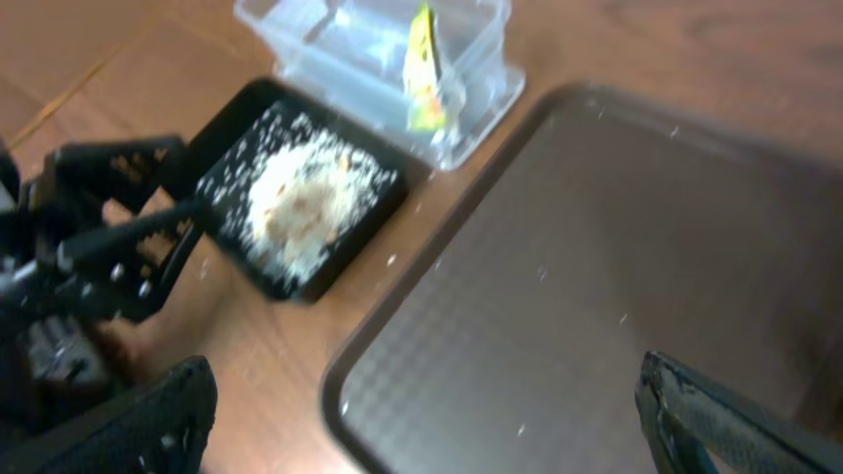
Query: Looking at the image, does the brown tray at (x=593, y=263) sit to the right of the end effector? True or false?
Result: True.
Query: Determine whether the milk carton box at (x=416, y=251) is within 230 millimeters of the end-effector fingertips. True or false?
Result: This photo doesn't show any milk carton box.
